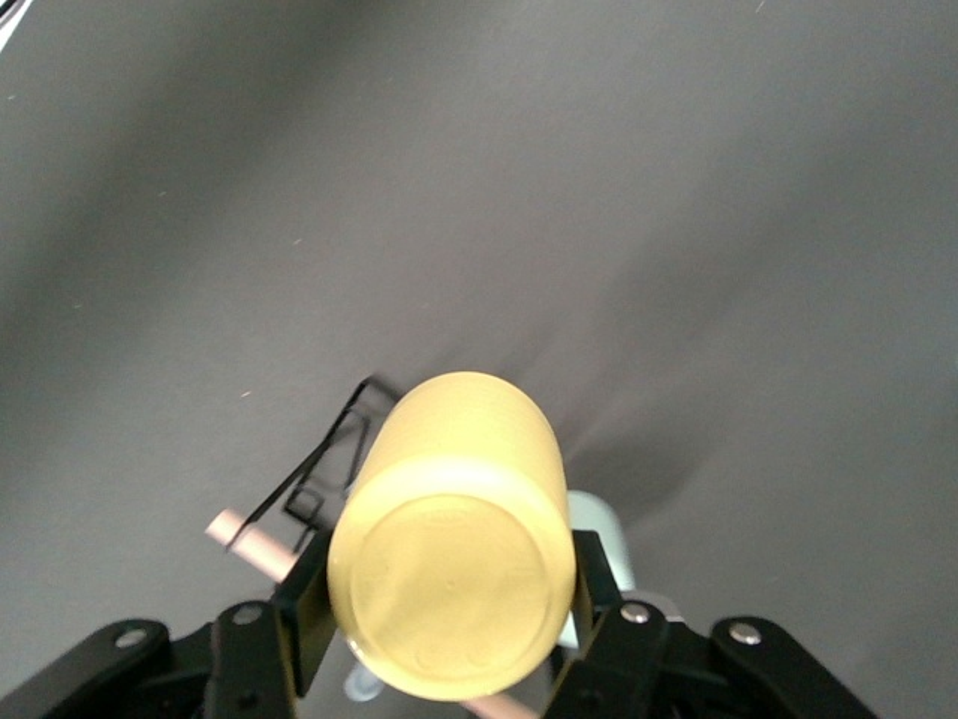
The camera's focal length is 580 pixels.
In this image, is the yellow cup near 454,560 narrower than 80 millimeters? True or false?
True.

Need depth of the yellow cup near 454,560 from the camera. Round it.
That's 13 centimeters.

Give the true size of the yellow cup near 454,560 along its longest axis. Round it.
Approximately 9 centimeters.

